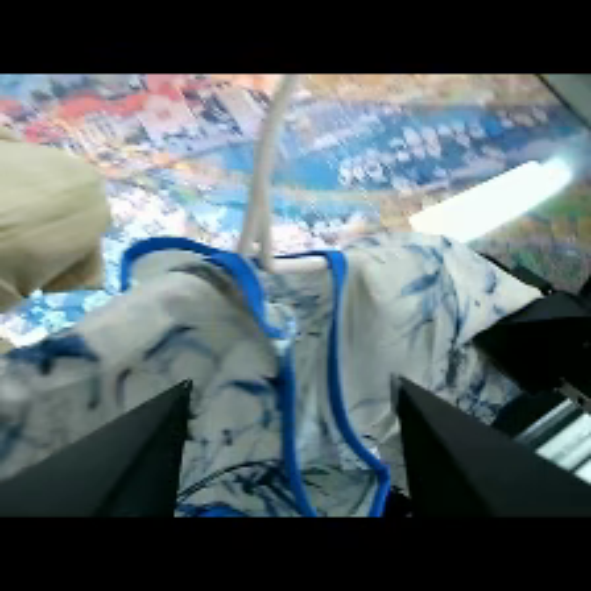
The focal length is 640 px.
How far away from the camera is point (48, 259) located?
615 mm

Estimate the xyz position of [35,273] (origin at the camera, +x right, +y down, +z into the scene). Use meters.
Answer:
(-0.233, -0.032, 0.614)

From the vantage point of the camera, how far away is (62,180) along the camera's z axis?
0.616m

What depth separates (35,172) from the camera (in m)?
0.609

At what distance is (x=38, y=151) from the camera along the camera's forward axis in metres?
0.626

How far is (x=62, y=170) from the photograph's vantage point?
0.622 meters

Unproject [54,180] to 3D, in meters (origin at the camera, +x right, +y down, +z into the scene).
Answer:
(-0.214, -0.121, 0.612)

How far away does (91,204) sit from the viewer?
632 millimetres

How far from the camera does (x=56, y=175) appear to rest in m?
0.616

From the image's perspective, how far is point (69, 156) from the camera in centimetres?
63.6

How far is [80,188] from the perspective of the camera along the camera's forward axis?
0.623 metres

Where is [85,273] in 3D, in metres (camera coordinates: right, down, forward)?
(-0.199, -0.034, 0.663)

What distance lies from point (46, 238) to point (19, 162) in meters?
0.080
